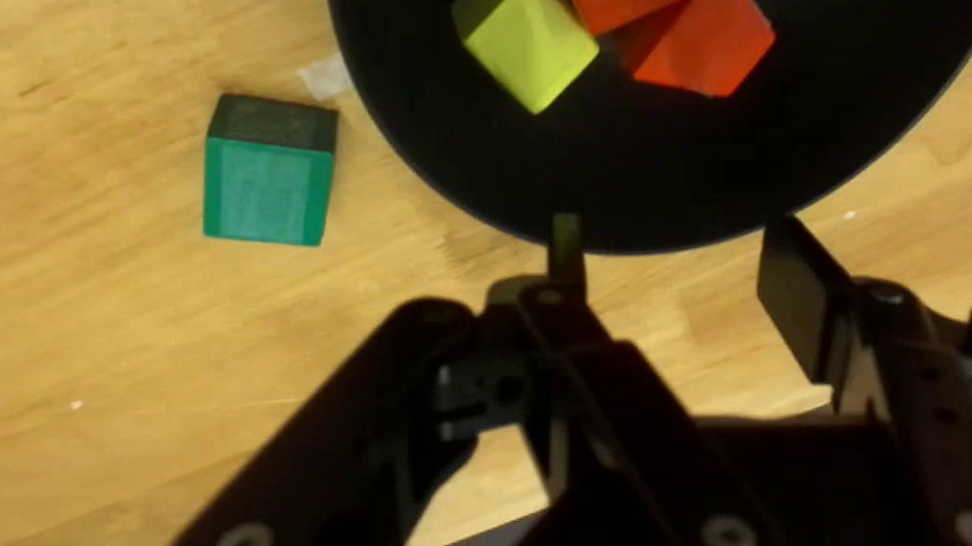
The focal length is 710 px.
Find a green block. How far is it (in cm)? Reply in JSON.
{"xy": [271, 136], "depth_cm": 22.0}
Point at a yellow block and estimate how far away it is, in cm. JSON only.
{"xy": [526, 37], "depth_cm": 20.1}
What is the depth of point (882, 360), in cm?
9.9
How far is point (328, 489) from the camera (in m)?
0.081
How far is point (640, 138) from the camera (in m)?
0.233
